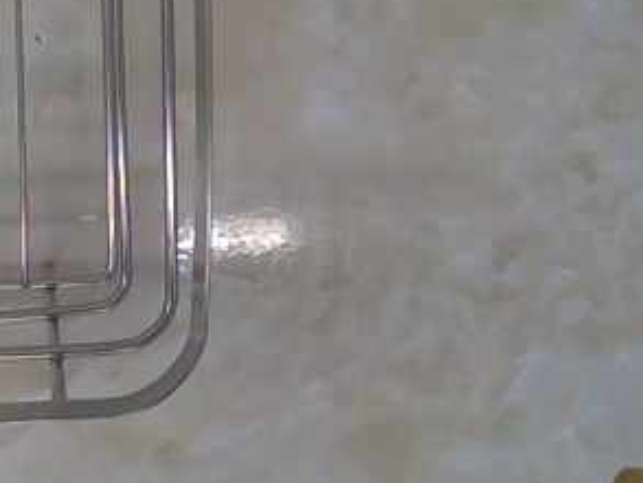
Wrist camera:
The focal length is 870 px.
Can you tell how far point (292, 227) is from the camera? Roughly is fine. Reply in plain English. I'd estimate 32 centimeters.
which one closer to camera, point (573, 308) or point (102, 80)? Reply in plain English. Point (102, 80) is the nearer one.
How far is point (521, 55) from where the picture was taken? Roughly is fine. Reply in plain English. Roughly 35 centimeters.
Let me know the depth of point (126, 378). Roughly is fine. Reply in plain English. The depth is 31 centimeters.
